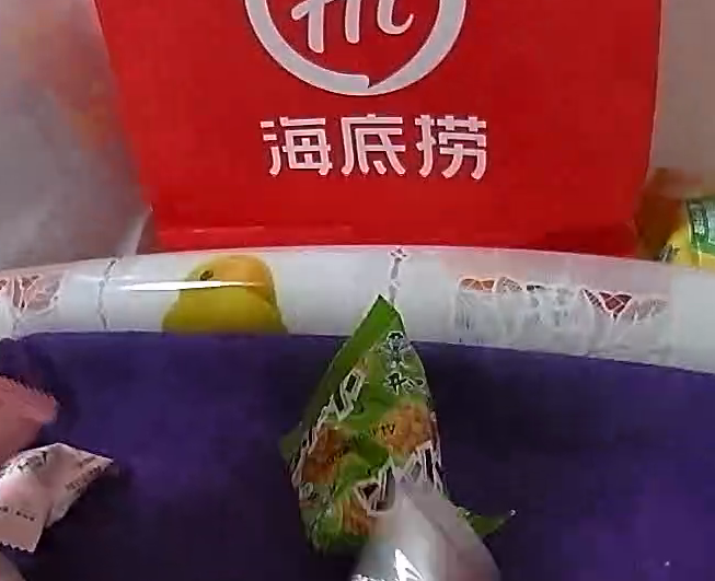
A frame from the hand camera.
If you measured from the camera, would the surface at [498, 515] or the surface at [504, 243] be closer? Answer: surface at [498, 515]
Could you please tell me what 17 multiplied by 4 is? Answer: 68
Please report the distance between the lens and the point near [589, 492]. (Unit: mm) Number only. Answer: 209
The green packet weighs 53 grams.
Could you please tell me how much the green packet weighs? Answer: 53 grams
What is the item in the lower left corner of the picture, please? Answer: A pink wrapped packet
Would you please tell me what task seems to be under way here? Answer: The gripper seems to be picking up or placing a small packaged snack.
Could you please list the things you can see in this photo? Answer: There is a red bag or box with white Chinese lettering, a yellow duck-like figure, a green snack packet, some pink wrapped items, a white rim with a lacy pattern, a purple surface and part of a gripper.
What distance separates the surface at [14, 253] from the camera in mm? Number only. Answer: 318
